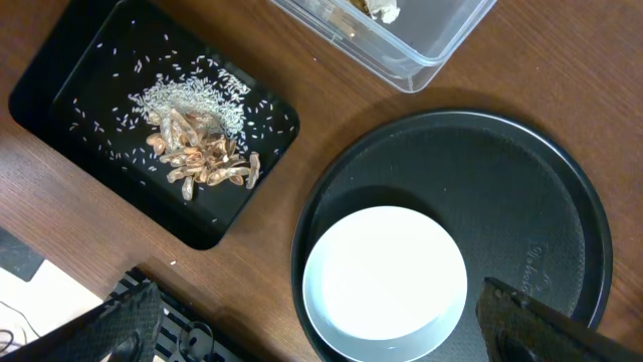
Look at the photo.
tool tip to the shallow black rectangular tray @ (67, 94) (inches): 17.1
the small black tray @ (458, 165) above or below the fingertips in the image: above
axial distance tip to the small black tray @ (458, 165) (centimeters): 28.0
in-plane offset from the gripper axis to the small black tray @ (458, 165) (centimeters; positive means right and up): (15.8, -7.8)
